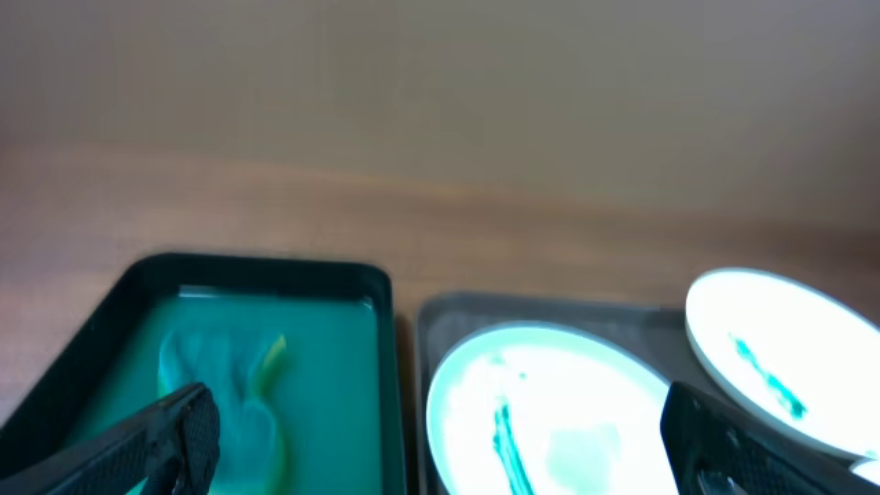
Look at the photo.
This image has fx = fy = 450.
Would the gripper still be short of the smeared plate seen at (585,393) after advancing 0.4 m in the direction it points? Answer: no
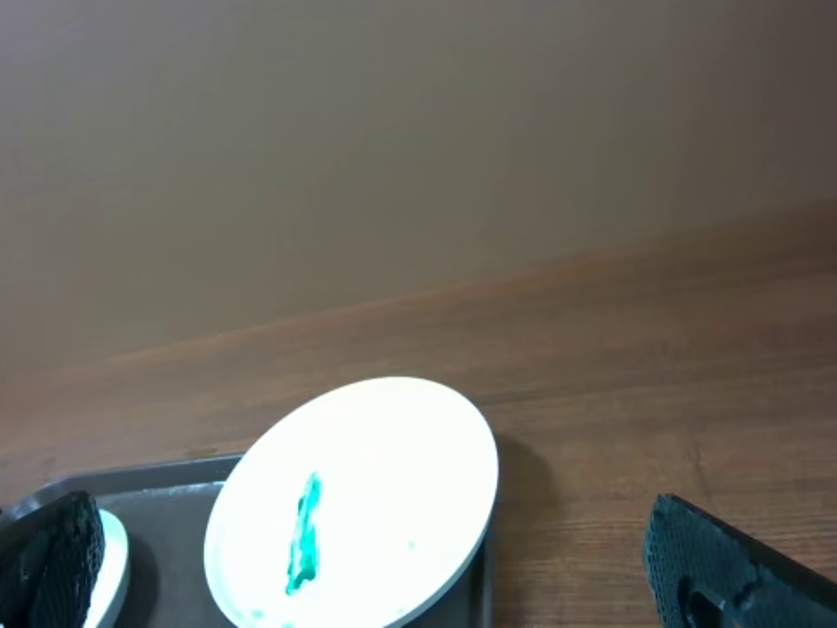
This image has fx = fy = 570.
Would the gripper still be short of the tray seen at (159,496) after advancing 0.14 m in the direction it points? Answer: yes
